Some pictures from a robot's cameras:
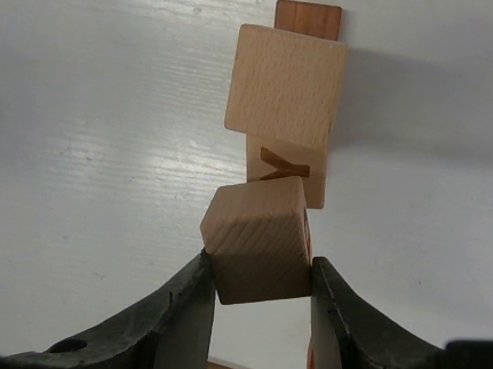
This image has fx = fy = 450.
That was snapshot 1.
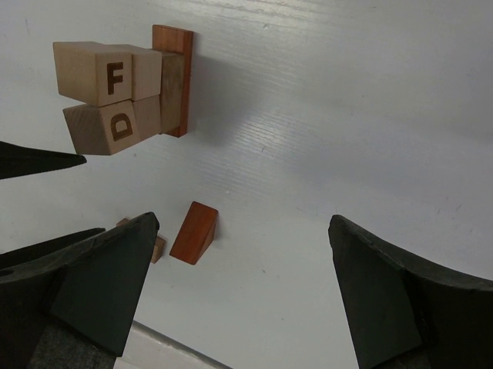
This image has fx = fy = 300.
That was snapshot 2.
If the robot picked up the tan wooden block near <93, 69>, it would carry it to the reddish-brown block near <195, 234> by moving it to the right in the frame.
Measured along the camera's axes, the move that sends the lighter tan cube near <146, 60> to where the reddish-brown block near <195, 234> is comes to 0.013 m to the right, 0.134 m down and 0.106 m forward.
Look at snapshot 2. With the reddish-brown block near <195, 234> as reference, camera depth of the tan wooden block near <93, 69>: closer.
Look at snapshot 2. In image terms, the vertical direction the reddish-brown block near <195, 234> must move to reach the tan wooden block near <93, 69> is up.
